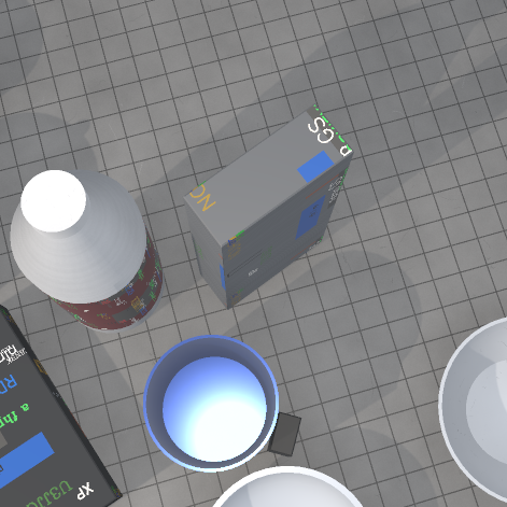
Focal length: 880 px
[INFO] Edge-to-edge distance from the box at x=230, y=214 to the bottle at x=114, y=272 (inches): 1.0
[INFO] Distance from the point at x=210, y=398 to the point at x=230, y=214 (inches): 7.6
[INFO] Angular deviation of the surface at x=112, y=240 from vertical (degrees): 29
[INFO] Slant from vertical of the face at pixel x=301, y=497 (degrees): 57
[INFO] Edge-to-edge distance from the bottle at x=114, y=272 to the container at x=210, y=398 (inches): 1.4
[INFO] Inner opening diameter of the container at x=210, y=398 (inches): 2.9
